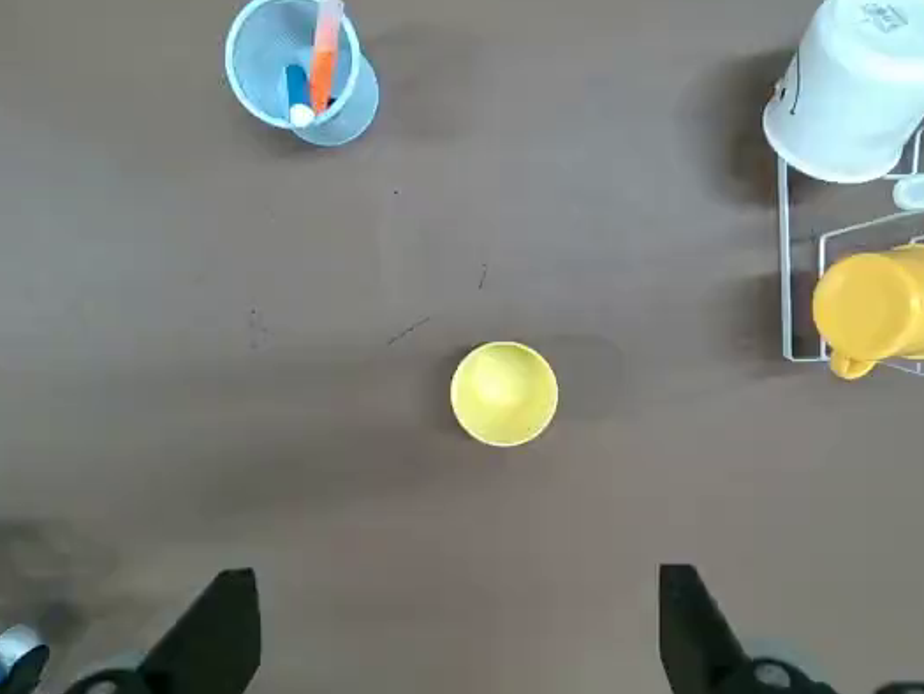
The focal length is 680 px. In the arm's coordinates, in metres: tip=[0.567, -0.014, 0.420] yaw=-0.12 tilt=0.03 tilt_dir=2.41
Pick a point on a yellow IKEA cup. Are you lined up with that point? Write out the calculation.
Yellow IKEA cup: pixel (900, 302)
Going straight down, the gripper lands at: (504, 353)
Offset right in the image ~ 0.235 m
Offset up in the image ~ 0.045 m
Image right, in the arm's axes = (cos(yaw), sin(yaw)) = (cos(-0.12), sin(-0.12)) = (0.993, -0.120)
Image up, in the arm's axes = (-sin(yaw), cos(yaw)) = (0.120, 0.993)
Move = offset right * image right + offset up * image up = 0.235 * (0.993, -0.120) + 0.045 * (0.120, 0.993) = (0.239, 0.016) m
Target = tip + move = (0.567, -0.014) + (0.239, 0.016) = (0.806, 0.002) m
Length of the move = sqrt(0.239**2 + 0.016**2) = 0.240 m
Lined up (within 0.02 m)? 0.240 >= 0.02, so no
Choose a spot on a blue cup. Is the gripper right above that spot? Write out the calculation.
Blue cup: pixel (271, 32)
Going straight down, the gripper lands at: (504, 353)
Offset right in the image ~ -0.160 m
Offset up in the image ~ 0.233 m
Image right, in the arm's axes = (cos(yaw), sin(yaw)) = (cos(-0.12), sin(-0.12)) = (0.993, -0.120)
Image up, in the arm's axes = (-sin(yaw), cos(yaw)) = (0.120, 0.993)
Move = offset right * image right + offset up * image up = -0.160 * (0.993, -0.120) + 0.233 * (0.120, 0.993) = (-0.131, 0.251) m
Target = tip + move = (0.567, -0.014) + (-0.131, 0.251) = (0.436, 0.237) m
Length of the move = sqrt((-0.131)**2 + 0.251**2) = 0.283 m
Lined up (within 0.02 m)? 0.283 >= 0.02, so no
